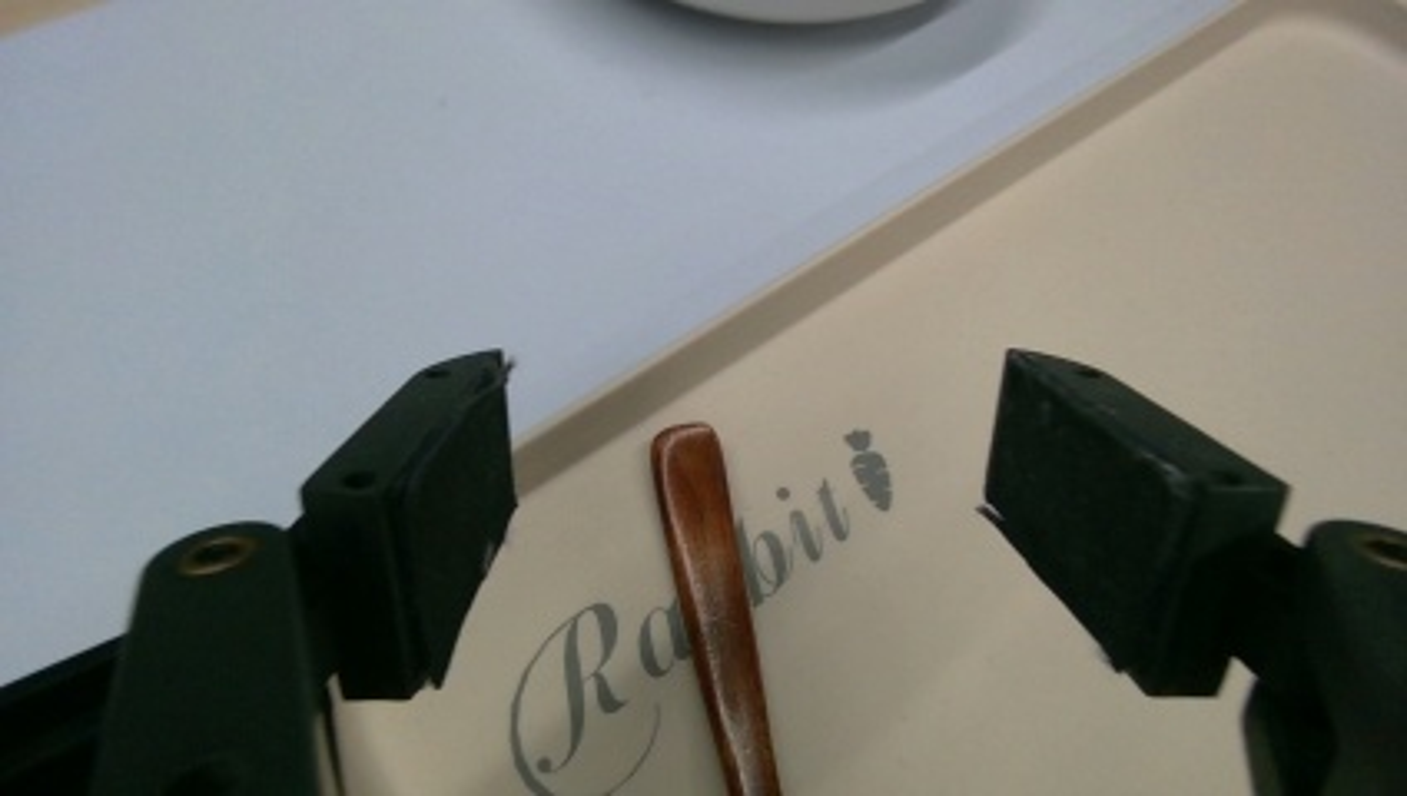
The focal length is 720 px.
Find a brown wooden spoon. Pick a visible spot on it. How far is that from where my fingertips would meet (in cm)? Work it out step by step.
Where the fingertips would meet: at (767, 411), depth ≈ 11.2 cm
Brown wooden spoon: at (685, 456), depth ≈ 16.6 cm
Forward = object depth − fingertip depth = 16.6 − 11.2 = 5.4 cm
Right of the fingertips ≈ -1.4 cm
Down from the fingertips ≈ 1.1 cm
Straight-line distance = √(forward² + right² + down²) = √(5.4² + (-1.4)² + 1.1²) = 5.7 cm
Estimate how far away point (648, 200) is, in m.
0.207
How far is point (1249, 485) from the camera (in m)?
0.070
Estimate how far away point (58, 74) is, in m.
0.224
